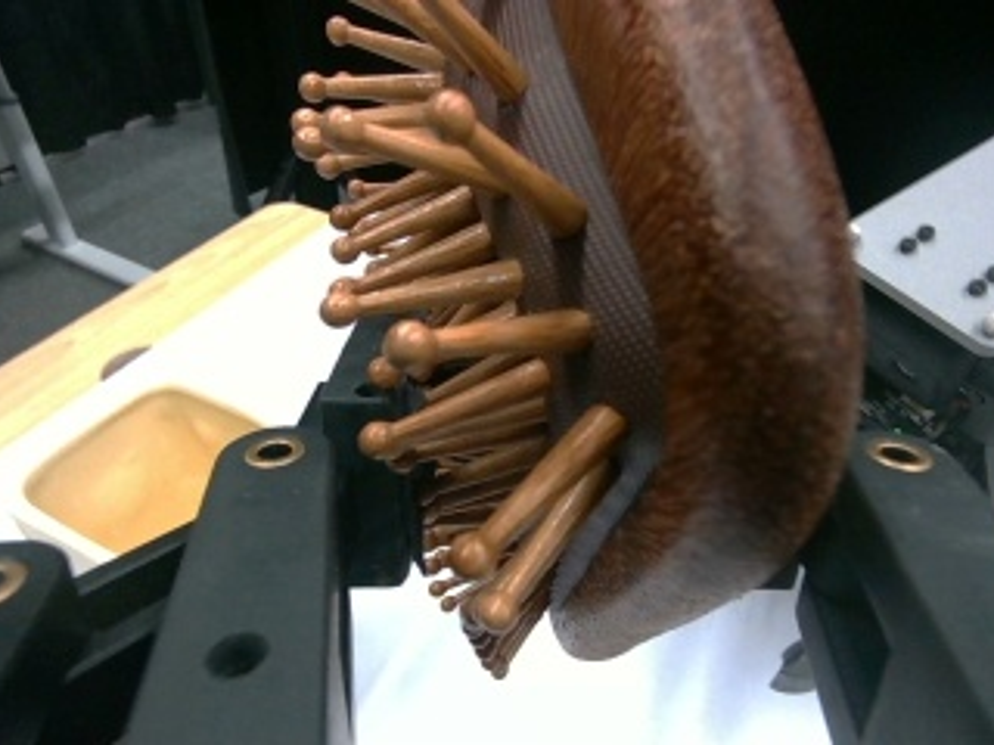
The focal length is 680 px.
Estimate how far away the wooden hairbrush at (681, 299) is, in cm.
6.4
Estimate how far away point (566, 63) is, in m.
0.065
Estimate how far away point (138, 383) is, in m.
0.440
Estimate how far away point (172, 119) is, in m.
2.221
